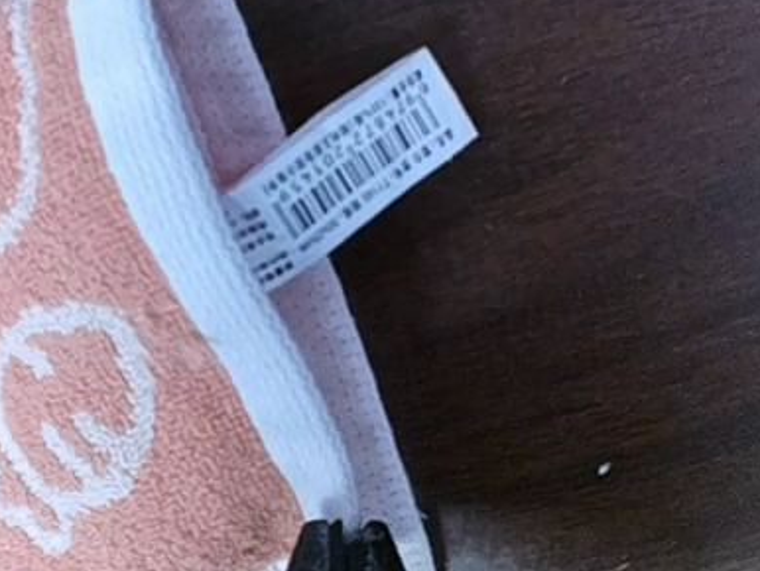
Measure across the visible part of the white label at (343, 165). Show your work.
Actual span ~ 1.6 cm
Endpoints: (310, 122), (379, 211)
Span in the image = sqrt((379 - 310)**2 + (211 - 122)**2) = 113 px
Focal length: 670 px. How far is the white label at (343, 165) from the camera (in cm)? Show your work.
Depth = focal length * actual span / span in the image = 670 * 1.6 / 113 = 9.5 cm
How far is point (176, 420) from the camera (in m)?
0.096
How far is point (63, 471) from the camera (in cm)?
10.5
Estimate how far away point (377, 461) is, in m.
0.097
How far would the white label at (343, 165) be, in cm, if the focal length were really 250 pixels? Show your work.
Depth = focal length * actual span / span in the image = 250 * 1.6 / 113 = 3.5 cm
